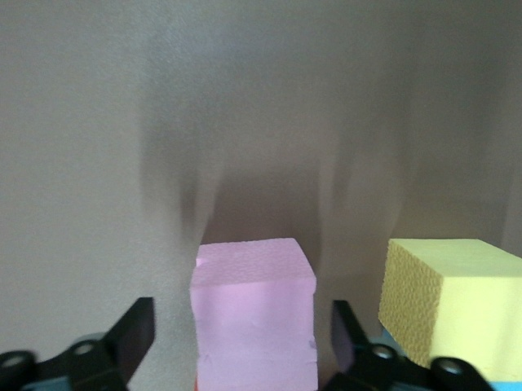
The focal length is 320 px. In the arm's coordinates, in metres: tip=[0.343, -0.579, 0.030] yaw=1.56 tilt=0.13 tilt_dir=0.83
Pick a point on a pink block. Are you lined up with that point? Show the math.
Pink block: pixel (253, 288)
Where the gripper would land: (243, 318)
Offset right in the image ≈ 0.005 m
Offset up in the image ≈ 0.028 m
Image right, in the arm's axes = (cos(yaw), sin(yaw)) = (cos(1.56), sin(1.56)) = (0.011, 1.000)
Image up, in the arm's axes = (-sin(yaw), cos(yaw)) = (-1.000, 0.011)
Move = offset right * image right + offset up * image up = 0.005 * (0.011, 1.000) + 0.028 * (-1.000, 0.011) = (-0.028, 0.005) m
Goal = tip + move = (0.343, -0.579) + (-0.028, 0.005) = (0.315, -0.574) m
Distance to move = sqrt((-0.028)^2 + 0.005^2) = 0.028 m
Lined up (within 0.02 m)? 0.028 >= 0.02, so no
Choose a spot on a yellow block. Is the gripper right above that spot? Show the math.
Yellow block: pixel (452, 296)
Where the gripper would land: (243, 318)
Offset right in the image ≈ 0.102 m
Offset up in the image ≈ 0.013 m
Image right, in the arm's axes = (cos(yaw), sin(yaw)) = (cos(1.56), sin(1.56)) = (0.011, 1.000)
Image up, in the arm's axes = (-sin(yaw), cos(yaw)) = (-1.000, 0.011)
Move = offset right * image right + offset up * image up = 0.102 * (0.011, 1.000) + 0.013 * (-1.000, 0.011) = (-0.012, 0.102) m
Goal = tip + move = (0.343, -0.579) + (-0.012, 0.102) = (0.331, -0.477) m
Distance to move = sqrt((-0.012)^2 + 0.102^2) = 0.103 m
Lined up (within 0.02 m)? 0.103 >= 0.02, so no
